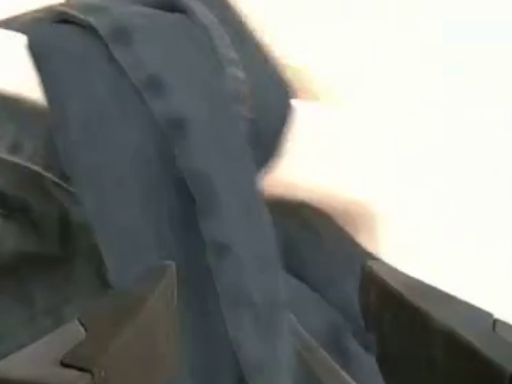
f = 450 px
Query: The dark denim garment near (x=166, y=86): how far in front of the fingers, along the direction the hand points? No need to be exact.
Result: About 9 cm.
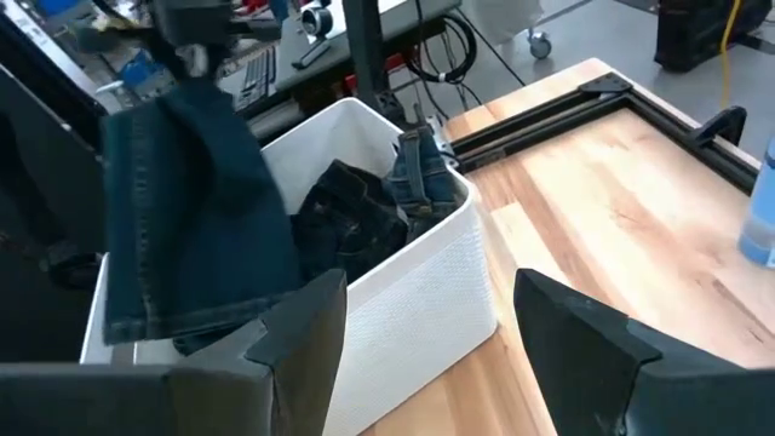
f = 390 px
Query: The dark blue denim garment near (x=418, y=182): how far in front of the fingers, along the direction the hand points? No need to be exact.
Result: About 22 cm.
